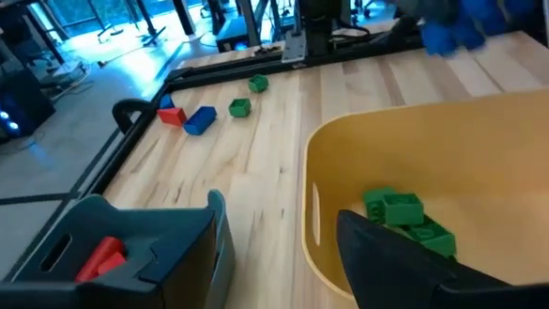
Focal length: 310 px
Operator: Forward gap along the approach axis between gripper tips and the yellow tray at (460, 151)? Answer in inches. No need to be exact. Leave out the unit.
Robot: 7
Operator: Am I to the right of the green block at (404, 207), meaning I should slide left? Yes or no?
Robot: No.
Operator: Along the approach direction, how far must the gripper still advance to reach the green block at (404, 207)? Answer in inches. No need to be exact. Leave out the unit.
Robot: 6
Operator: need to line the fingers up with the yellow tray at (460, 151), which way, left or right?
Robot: right
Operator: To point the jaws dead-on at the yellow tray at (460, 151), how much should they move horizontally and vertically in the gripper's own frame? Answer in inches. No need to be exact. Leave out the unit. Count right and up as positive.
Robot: 8, -1
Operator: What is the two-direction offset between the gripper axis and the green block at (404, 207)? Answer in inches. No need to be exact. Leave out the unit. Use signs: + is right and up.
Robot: 5, -3
